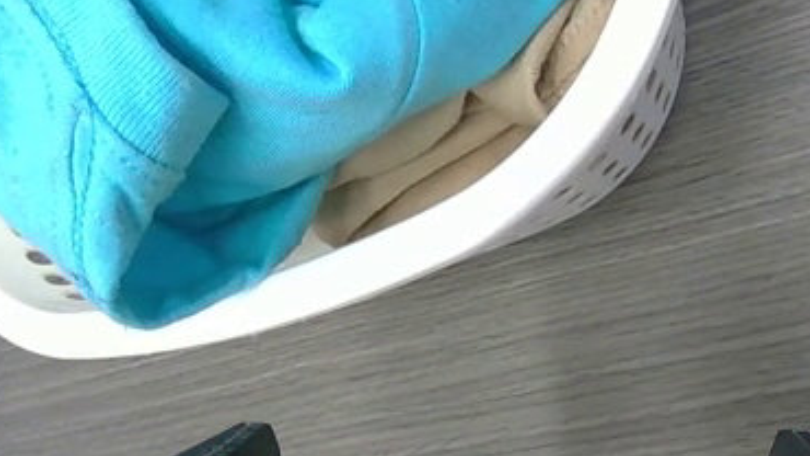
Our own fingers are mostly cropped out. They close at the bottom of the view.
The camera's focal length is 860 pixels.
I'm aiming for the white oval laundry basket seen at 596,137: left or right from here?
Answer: right
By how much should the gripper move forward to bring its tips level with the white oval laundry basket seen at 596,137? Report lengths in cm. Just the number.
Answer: 5.6
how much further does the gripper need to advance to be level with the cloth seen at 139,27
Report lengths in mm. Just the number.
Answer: 50
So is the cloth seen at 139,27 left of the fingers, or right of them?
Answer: left
